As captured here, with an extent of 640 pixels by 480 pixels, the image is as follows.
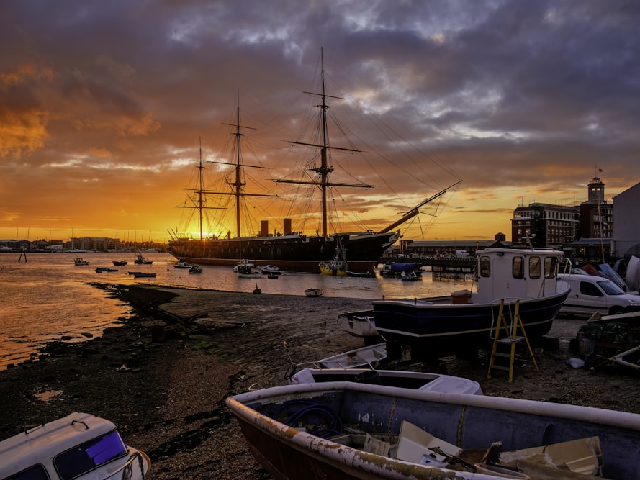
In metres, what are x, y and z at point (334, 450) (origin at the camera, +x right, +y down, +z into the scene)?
(0.14, 2.12, 4.07)

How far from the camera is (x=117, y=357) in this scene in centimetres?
1586

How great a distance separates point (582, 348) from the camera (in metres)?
11.3

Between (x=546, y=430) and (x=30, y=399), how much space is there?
13.0 meters

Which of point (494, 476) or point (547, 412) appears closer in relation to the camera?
point (494, 476)

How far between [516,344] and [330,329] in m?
8.48

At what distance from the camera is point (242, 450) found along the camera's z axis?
24.2ft

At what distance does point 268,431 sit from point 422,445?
1951 mm

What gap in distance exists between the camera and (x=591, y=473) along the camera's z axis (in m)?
3.98

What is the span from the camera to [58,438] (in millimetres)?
5191

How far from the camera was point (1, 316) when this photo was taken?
29.5 meters

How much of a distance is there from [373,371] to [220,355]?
8.81 meters

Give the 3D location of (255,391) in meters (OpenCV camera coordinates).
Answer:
(-0.98, 2.28, 6.11)

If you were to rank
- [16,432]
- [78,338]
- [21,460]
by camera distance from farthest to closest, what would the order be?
[78,338] → [16,432] → [21,460]

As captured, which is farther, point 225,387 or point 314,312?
point 314,312

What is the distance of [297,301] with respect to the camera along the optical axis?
95.4 feet

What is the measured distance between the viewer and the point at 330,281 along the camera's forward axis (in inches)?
2582

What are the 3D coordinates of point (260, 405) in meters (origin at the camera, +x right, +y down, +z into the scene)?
(-0.86, 2.43, 5.93)

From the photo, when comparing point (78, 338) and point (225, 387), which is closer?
point (225, 387)

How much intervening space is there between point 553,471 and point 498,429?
1.15 meters

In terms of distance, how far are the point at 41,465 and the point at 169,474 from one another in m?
2.44

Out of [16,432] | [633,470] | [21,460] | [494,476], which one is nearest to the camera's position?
[494,476]

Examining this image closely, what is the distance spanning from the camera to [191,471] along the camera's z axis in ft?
22.2
